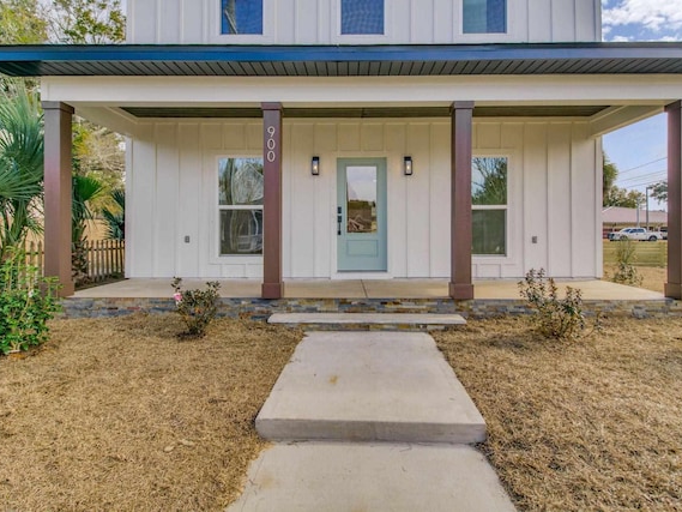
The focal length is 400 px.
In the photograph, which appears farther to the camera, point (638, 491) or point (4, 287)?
point (4, 287)

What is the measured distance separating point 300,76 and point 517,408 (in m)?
4.66

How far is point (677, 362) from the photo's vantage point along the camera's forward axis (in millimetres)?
3592

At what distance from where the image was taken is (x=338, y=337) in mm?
4526

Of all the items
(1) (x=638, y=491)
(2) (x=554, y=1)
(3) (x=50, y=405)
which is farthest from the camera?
(2) (x=554, y=1)

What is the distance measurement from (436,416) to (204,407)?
62.1 inches

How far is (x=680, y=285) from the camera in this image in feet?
17.1

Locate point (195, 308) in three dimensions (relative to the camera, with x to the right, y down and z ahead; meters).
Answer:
(-1.63, 0.59, 4.59)

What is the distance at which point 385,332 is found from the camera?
4.72 meters

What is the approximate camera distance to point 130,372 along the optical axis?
351 centimetres

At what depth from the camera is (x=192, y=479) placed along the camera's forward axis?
2053mm

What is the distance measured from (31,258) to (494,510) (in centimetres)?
609

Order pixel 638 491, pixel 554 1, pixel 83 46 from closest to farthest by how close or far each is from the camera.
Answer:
pixel 638 491, pixel 83 46, pixel 554 1

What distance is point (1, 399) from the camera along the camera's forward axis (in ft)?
9.76

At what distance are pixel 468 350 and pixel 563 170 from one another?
486cm

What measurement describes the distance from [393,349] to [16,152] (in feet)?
18.6

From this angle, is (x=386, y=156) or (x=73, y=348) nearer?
(x=73, y=348)

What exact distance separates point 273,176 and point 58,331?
123 inches

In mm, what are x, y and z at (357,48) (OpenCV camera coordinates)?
(205, -2500, 4867)

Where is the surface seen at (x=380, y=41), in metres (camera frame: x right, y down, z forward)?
(0.61, -3.29, 6.19)

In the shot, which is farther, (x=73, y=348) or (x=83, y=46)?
(x=83, y=46)

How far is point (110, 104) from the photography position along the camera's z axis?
222 inches

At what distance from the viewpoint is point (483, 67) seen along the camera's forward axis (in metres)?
5.07
